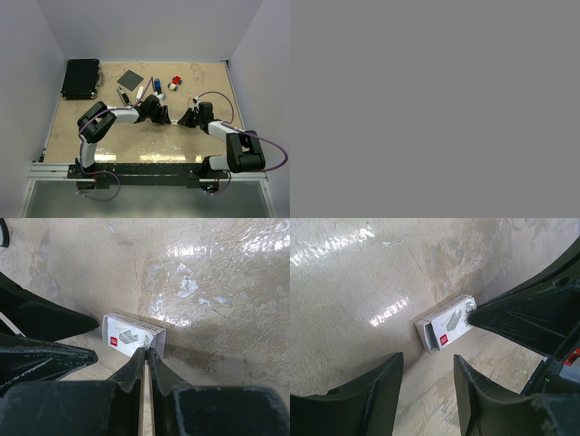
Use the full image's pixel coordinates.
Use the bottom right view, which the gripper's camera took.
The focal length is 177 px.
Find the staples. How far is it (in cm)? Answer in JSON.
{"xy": [446, 323], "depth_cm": 15.8}
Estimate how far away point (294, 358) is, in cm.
10.6
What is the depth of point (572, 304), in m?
0.130
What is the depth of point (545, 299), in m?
0.135
